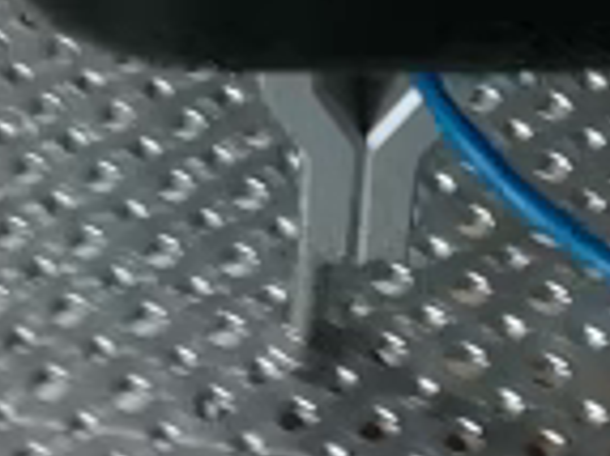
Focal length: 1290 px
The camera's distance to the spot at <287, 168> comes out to 347 millimetres.
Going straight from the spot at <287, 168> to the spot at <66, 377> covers 81 millimetres.
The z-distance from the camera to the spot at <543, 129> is 357 millimetres.
